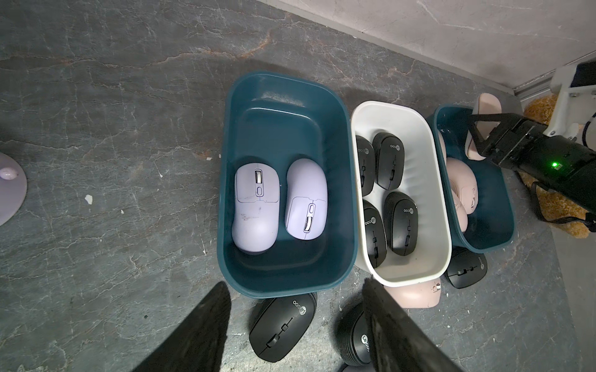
to get to the black mouse seen at (286, 314), which way does the gripper go and how far on each axis
left by 0.5 inches, then down by 6.4 inches, then forward by 3.6 inches
